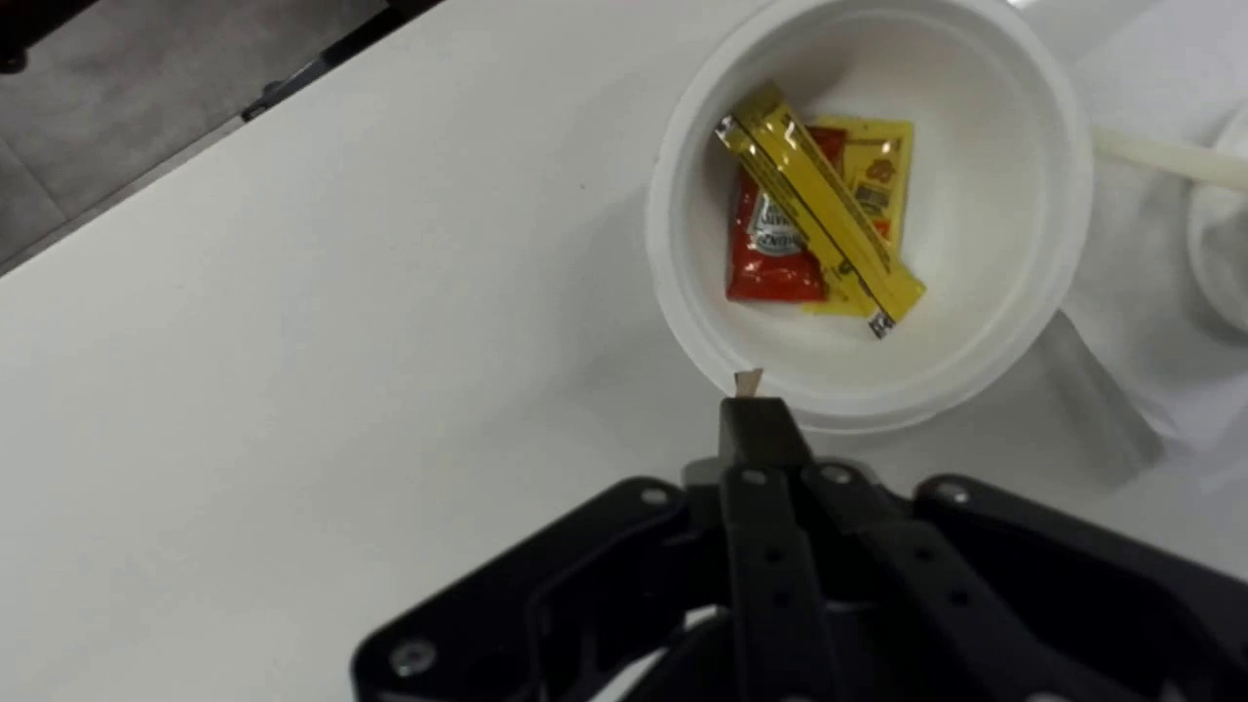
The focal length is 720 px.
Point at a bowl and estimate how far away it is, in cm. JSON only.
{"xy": [942, 64], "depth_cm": 24.2}
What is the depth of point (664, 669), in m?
0.09
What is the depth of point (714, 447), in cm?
31.8
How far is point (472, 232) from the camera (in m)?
0.29
